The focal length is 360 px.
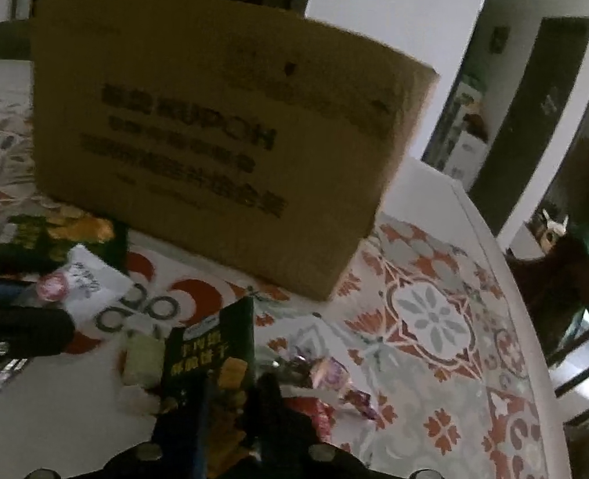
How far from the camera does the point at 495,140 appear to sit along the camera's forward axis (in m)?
2.96

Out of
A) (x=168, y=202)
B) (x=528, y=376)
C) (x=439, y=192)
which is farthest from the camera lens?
(x=439, y=192)

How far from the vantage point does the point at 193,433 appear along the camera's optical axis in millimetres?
77

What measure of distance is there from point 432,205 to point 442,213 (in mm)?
17

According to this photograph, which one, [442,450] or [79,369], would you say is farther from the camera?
[442,450]

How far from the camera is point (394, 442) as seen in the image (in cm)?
15.7

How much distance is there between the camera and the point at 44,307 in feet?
0.37

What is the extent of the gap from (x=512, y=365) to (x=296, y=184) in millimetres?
227

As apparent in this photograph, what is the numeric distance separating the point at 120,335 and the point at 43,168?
14.6 centimetres

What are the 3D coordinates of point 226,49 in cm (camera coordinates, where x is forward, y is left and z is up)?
(14.9, 2.8, 9.0)

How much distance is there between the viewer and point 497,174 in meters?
2.79

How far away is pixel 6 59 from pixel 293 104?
0.96 m

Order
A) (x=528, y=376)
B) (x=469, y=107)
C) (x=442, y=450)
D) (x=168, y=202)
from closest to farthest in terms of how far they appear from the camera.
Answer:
(x=442, y=450), (x=168, y=202), (x=528, y=376), (x=469, y=107)

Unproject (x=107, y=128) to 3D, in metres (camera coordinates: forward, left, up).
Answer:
(0.181, 0.105, 0.068)

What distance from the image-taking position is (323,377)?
0.16 metres

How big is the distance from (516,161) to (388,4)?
2.07 metres

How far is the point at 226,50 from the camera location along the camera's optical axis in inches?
5.89

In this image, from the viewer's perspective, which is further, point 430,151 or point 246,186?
point 430,151

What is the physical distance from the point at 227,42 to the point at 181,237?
121 mm

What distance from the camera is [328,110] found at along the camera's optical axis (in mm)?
157

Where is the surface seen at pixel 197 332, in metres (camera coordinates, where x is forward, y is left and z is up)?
(0.144, 0.041, -0.039)

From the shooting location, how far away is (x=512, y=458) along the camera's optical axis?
167mm

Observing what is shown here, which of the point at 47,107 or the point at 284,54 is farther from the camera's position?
the point at 47,107
